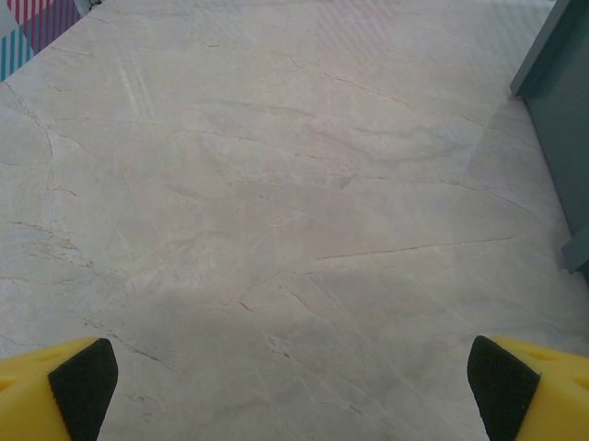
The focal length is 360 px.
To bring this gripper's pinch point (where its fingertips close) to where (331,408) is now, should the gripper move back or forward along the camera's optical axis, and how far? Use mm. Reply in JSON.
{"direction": "forward", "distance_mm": 39}

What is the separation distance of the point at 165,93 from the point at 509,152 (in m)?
0.23

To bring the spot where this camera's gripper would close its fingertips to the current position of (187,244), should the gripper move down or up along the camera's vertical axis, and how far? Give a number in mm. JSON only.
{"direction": "up", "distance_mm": 24}

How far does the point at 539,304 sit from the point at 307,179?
0.12 m

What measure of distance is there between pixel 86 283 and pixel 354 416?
12.7 cm

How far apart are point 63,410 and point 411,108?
0.24 m

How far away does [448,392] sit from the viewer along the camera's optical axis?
0.14 metres

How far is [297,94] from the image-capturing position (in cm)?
25.1

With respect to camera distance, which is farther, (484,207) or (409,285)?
(484,207)

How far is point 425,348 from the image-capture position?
14.5cm

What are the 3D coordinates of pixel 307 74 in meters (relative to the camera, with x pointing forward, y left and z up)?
(0.266, -0.014, 0.109)

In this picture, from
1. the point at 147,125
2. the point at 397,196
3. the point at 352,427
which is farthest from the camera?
the point at 147,125

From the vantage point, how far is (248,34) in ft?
1.00

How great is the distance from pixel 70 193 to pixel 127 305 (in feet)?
0.27

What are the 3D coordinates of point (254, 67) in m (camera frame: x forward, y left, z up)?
(0.272, 0.026, 0.117)

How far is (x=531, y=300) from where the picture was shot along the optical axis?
0.517 ft

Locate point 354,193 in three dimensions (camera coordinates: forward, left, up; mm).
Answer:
(196, -35, 15)

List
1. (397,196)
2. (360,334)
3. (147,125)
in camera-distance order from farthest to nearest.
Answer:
(147,125)
(397,196)
(360,334)

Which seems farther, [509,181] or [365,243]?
[509,181]

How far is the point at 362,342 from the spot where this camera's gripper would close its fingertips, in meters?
0.06

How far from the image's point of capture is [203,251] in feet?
0.57

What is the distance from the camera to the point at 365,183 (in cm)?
20.0

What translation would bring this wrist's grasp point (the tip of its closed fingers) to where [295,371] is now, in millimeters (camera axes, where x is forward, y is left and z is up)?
(47, -2, -23)

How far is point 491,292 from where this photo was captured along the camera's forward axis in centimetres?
16.0

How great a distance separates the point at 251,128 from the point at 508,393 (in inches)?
7.60

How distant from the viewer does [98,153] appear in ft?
0.70

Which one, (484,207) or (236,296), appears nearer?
(236,296)
